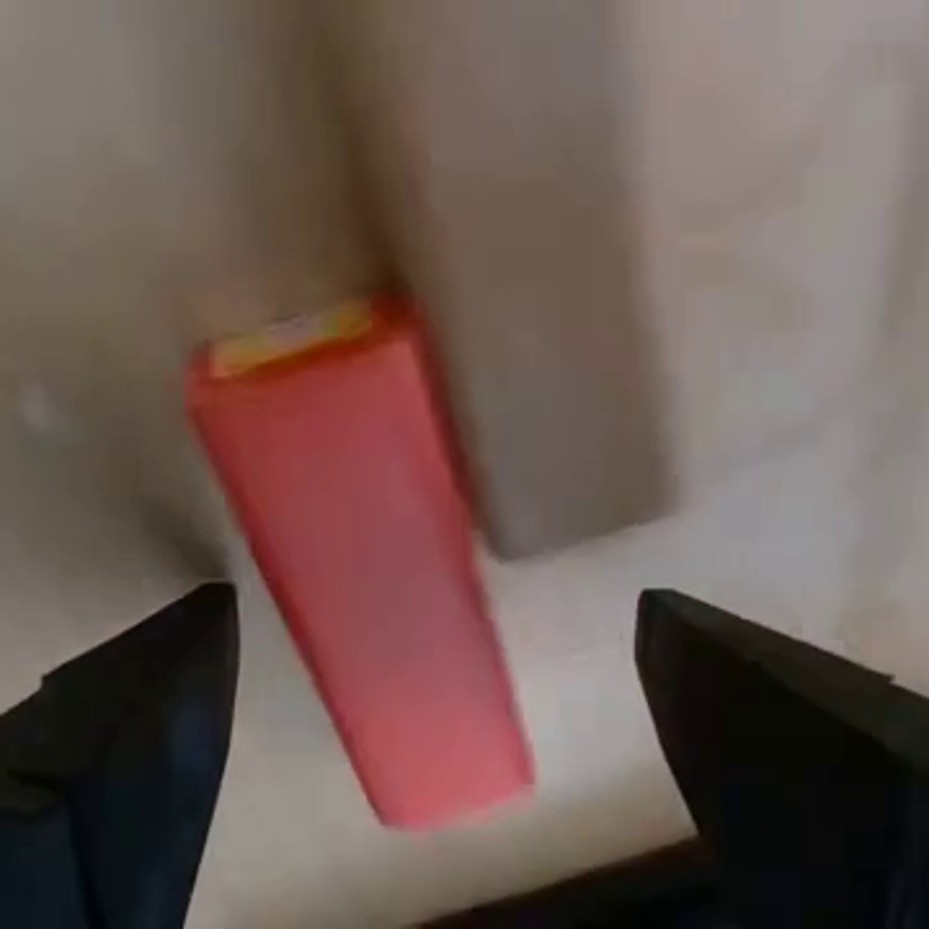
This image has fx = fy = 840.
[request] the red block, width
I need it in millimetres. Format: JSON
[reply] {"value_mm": 24}
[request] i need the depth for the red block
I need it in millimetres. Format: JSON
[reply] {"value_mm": 86}
